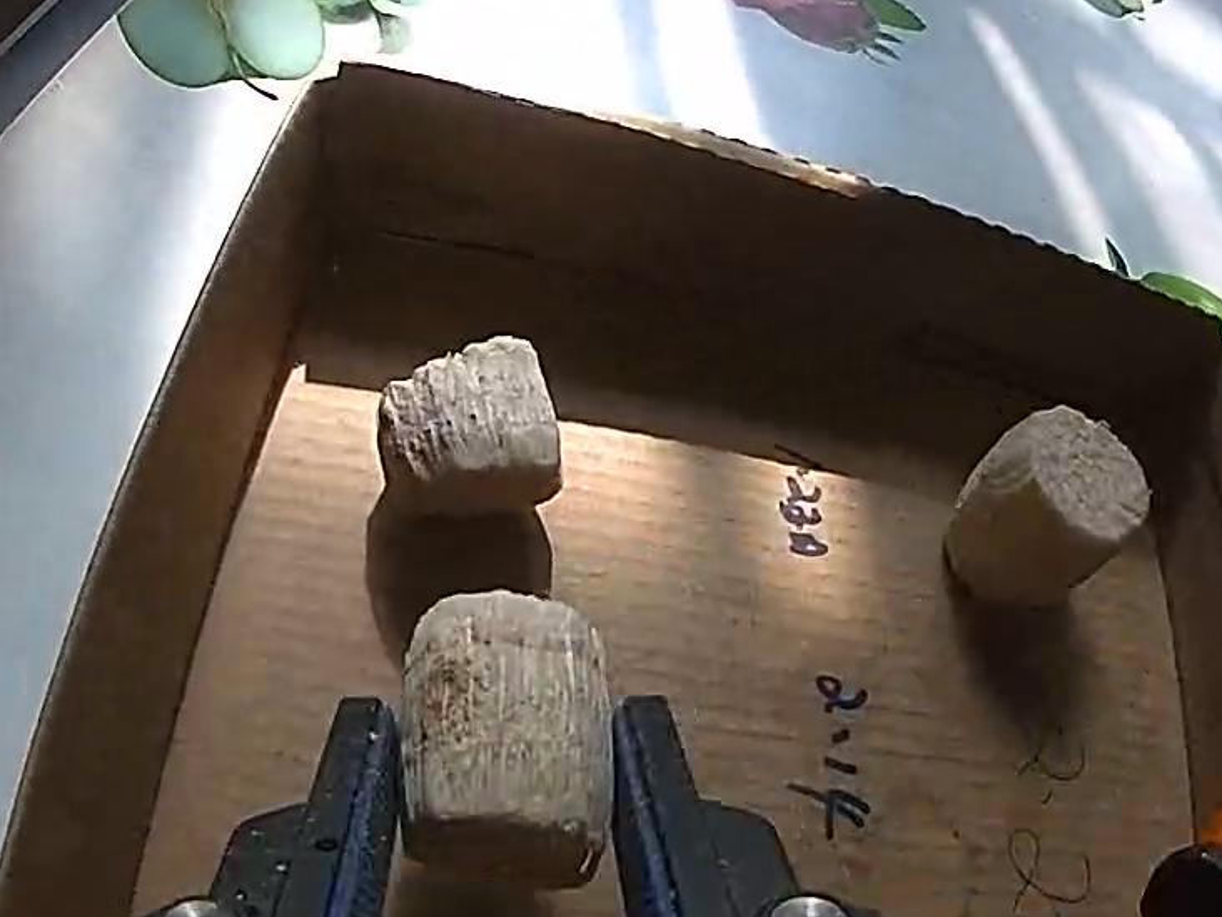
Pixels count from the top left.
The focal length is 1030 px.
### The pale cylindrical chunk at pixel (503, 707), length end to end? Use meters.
0.033 m.

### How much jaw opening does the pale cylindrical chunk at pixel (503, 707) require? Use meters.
0.023 m.

